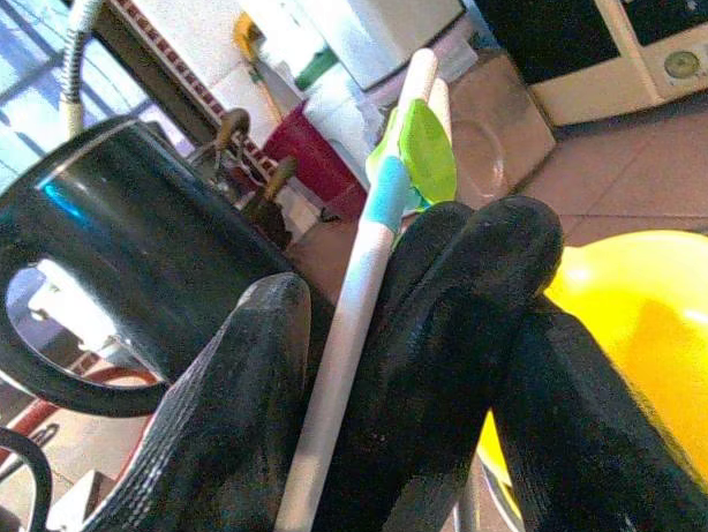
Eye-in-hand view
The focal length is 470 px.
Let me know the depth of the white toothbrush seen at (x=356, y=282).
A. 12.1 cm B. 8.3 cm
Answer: B
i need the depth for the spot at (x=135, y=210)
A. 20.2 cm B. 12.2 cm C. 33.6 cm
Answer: C
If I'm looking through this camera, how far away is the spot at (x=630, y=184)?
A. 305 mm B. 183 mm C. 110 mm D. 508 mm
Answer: A
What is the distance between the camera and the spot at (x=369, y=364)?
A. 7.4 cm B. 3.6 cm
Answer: A
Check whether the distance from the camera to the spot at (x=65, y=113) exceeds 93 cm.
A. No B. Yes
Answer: A
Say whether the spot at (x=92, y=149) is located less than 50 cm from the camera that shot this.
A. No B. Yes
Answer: B
